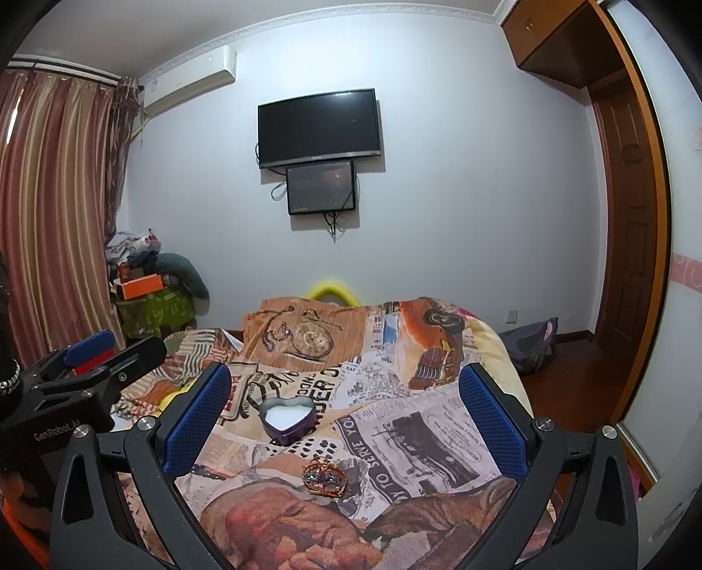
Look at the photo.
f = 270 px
Compute the depth of the spot at (x=165, y=332) in camera coordinates.

1.21 m

Let me know the depth of the spot at (x=548, y=197).

1.34 m

Which is closest to the camera between the spot at (x=392, y=201) and the spot at (x=452, y=469)?

the spot at (x=452, y=469)

Any idea how far the spot at (x=365, y=186) is from the spot at (x=548, y=197)?

1.25 m

Quick check: how far is the spot at (x=392, y=201) from the spot at (x=456, y=154)?

0.50 m

Estimate how far from the lens the spot at (x=211, y=252) is.

1.72 m

Is it more than 2 m from the camera to the spot at (x=365, y=186)?

no

is the spot at (x=456, y=154) further away than 3 m from cam

no

